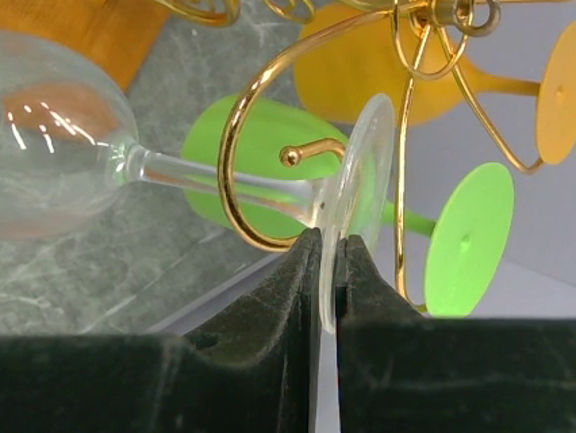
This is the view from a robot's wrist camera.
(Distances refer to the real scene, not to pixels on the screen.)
Please give distance of pixel (x=91, y=79) from pixel (x=307, y=99).
approx. 19.3 cm
Of pixel (x=544, y=413) and pixel (x=368, y=94), which sits deeper in the scene?
pixel (x=368, y=94)
Where along the depth axis is pixel (x=91, y=79), counting from the camera?
approx. 18.0 cm
Looking at this photo, what's the depth of pixel (x=575, y=209)?
approx. 54.6 cm
Tell me how far it is between pixel (x=444, y=123) and pixel (x=368, y=94).
approx. 36.6 cm
What's the depth of pixel (x=307, y=99) in this frame?
approx. 35.4 cm
